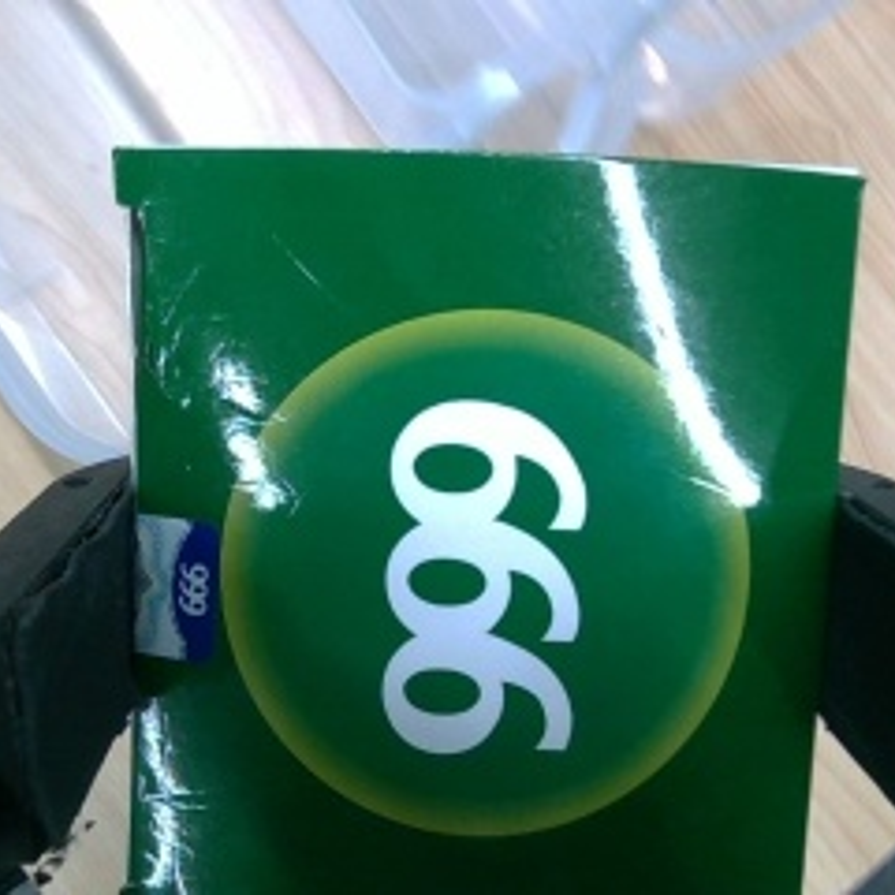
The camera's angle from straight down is 11 deg.
